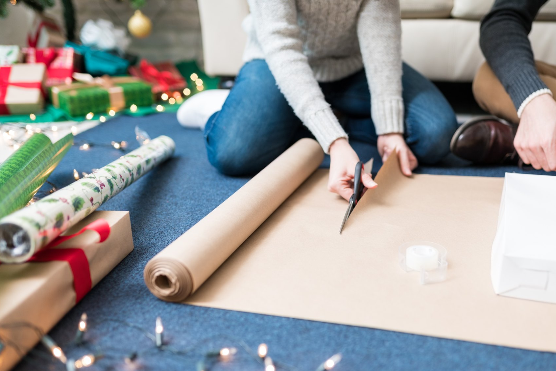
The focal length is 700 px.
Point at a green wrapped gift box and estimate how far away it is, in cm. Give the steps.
Position in the image: (100, 94)
Edges: (52, 97), (152, 92)
Apparent size = √((152 − 52)² + (97 − 92)²) = 100 px
Real size ≈ 37.3 cm
Distance from the camera = focal length × real size ÷ apparent size = 700 × 37.3 ÷ 100 = 261.1 cm
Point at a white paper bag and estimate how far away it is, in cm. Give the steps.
Position in the image: (536, 243)
Edges: (524, 174), (546, 301)
Apparent size = √((546 − 524)² + (301 − 174)²) = 129 px
Real size ≈ 23.2 cm
Distance from the camera = focal length × real size ÷ apparent size = 700 × 23.2 ÷ 129 = 125.9 cm
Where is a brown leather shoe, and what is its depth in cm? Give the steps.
Position in the image: (485, 141)
Edges: (452, 137), (513, 145)
Apparent size = √((513 − 452)² + (145 − 137)²) = 62 px
Real size ≈ 16.5 cm
Distance from the camera = focal length × real size ÷ apparent size = 700 × 16.5 ÷ 62 = 186.3 cm
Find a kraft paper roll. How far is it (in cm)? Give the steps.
Position in the image: (229, 224)
Edges: (153, 293), (319, 145)
Apparent size = √((319 − 153)² + (293 − 145)²) = 222 px
Real size ≈ 44.0 cm
Distance from the camera = focal length × real size ÷ apparent size = 700 × 44.0 ÷ 222 = 138.7 cm
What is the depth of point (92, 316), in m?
1.258
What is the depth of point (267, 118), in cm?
189.0
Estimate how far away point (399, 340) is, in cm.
119.1
